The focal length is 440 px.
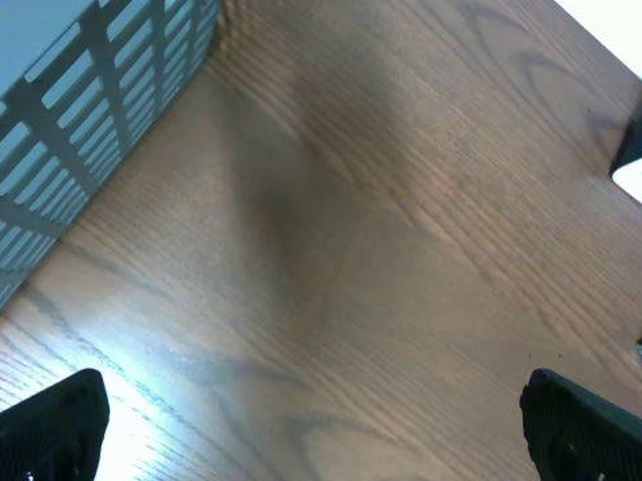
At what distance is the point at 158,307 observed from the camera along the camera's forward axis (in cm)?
35.6

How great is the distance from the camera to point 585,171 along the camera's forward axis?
50.1 cm

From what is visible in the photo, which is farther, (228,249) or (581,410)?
(228,249)

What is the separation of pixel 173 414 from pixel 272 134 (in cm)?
25.8

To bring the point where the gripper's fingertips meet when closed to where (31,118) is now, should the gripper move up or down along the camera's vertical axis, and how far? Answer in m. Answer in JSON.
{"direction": "up", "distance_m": 0.081}

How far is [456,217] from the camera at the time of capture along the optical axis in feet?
1.466

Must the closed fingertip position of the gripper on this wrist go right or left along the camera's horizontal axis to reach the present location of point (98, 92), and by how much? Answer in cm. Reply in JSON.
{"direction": "left", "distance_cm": 10.4}

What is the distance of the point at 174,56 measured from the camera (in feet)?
0.914

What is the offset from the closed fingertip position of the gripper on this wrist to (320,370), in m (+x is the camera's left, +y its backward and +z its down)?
(-0.002, -0.293, 0.083)

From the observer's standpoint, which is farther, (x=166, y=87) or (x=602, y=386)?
(x=602, y=386)

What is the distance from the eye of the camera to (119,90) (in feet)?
0.755

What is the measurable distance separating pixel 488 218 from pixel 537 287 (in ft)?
0.297

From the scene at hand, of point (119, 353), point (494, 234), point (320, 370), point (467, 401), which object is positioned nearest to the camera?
point (119, 353)

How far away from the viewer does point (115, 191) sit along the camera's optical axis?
1.175 feet

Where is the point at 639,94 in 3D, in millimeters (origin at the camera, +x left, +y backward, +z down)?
(-393, -540, -181)

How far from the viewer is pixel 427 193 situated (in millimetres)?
441

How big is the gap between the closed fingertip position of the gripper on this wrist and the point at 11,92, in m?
0.135

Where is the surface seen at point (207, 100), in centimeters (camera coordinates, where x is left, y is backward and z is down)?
(10.3, -39.1, -12.7)

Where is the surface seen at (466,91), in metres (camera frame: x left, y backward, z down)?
(-0.156, -0.470, -0.161)

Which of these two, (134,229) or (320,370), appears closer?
(134,229)

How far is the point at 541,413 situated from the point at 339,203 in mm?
332

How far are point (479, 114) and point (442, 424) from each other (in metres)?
0.321

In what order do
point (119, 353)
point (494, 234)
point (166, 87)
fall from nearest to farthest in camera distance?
1. point (166, 87)
2. point (119, 353)
3. point (494, 234)

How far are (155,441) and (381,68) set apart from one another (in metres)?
0.403

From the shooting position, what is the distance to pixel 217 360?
1.195ft

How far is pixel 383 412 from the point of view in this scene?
0.399m

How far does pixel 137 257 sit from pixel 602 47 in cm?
58.3
